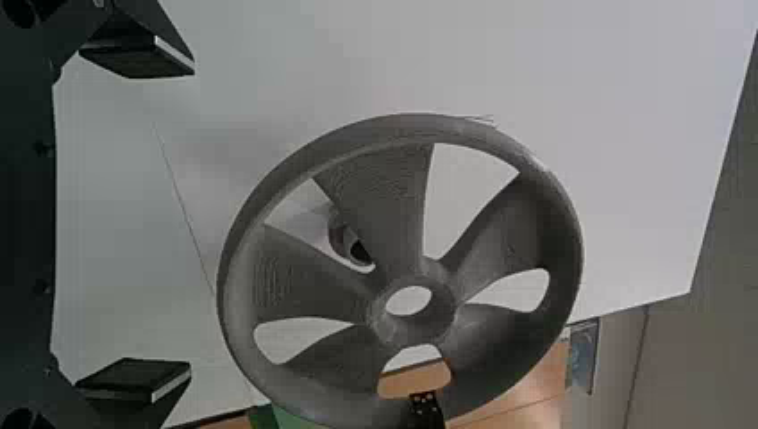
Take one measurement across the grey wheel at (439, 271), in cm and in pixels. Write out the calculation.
Real size ≈ 27.9 cm
Edge pixels: (218, 271), (580, 271)
Size in the image = 580 - 218 = 362 px
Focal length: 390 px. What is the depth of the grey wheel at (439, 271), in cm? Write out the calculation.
Depth = focal length × real size / size in the image = 390 × 27.9 / 362 = 30.1 cm
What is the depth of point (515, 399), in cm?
161.2
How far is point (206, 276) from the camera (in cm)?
49.6
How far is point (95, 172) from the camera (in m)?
0.424
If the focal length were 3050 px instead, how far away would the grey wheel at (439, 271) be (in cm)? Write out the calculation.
Depth = focal length × real size / size in the image = 3050 × 27.9 / 362 = 235.1 cm
